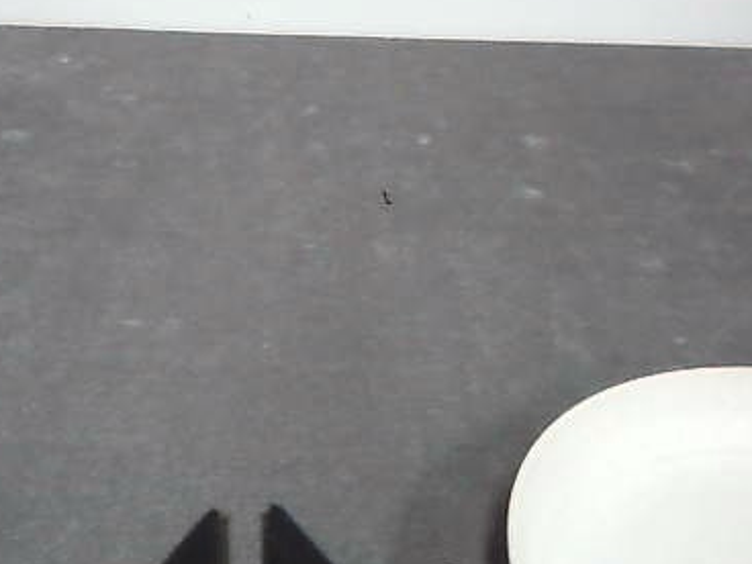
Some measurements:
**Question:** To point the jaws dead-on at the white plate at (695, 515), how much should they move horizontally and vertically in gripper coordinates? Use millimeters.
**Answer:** right by 139, then down by 91

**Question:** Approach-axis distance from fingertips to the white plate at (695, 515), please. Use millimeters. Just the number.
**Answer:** 146

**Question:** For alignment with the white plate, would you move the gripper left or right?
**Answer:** right

